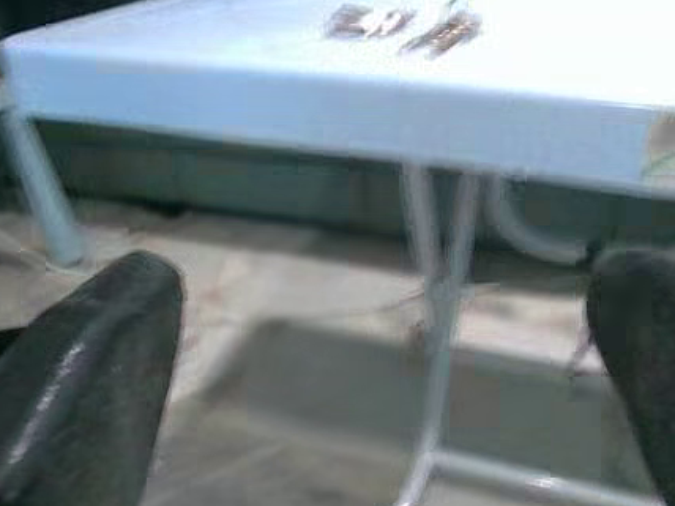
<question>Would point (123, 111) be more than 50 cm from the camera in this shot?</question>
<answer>No.</answer>
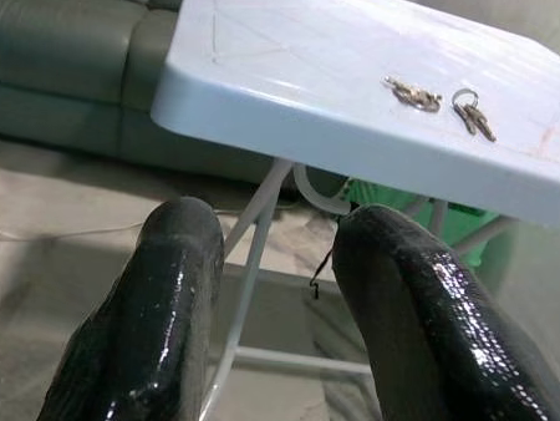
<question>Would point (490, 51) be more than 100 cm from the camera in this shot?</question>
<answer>No.</answer>
